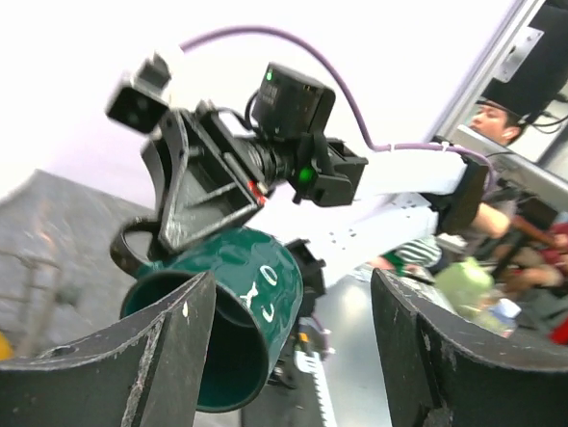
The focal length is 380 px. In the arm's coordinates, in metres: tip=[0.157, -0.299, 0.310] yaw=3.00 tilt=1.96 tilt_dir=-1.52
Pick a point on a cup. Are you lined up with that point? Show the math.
Cup: at (254, 269)
Spot straight below the gripper: below the picture
Gap right in the picture: about -0.009 m
Gap up in the picture: about 0.049 m
Picture right, in the arm's axes = (cos(yaw), sin(yaw)) = (cos(3.00), sin(3.00)) = (-0.990, 0.141)
Picture up, in the arm's axes = (-sin(yaw), cos(yaw)) = (-0.141, -0.990)
Move = gap right * picture right + gap up * picture up = -0.009 * (-0.990, 0.141) + 0.049 * (-0.141, -0.990) = (0.002, -0.050) m
Target = tip + move = (0.157, -0.299) + (0.002, -0.050) = (0.159, -0.349) m
Distance to move = sqrt(0.002^2 + (-0.050)^2) = 0.050 m
Lined up (within 0.02 m)? 0.050 >= 0.02, so no
